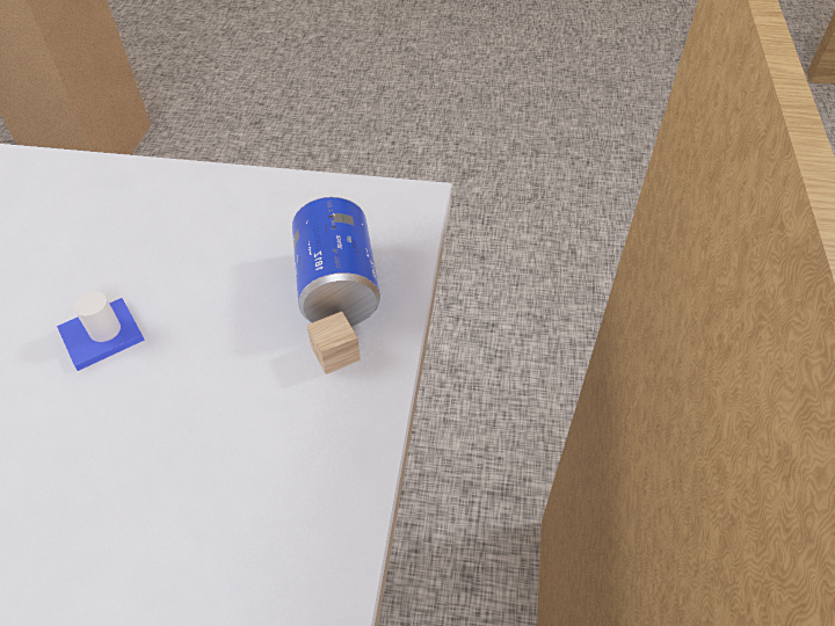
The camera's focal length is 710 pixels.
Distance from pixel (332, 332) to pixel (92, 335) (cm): 22.3 cm
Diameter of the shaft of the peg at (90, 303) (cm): 2.8 cm
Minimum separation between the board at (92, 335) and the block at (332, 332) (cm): 15.7 cm
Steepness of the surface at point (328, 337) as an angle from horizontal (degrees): 0°
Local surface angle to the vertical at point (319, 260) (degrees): 70°
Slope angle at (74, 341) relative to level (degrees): 0°
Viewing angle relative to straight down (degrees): 40°
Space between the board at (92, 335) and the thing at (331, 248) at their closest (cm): 15.0 cm
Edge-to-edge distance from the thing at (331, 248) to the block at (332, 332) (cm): 0.4 cm
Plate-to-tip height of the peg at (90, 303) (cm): 3.8 cm
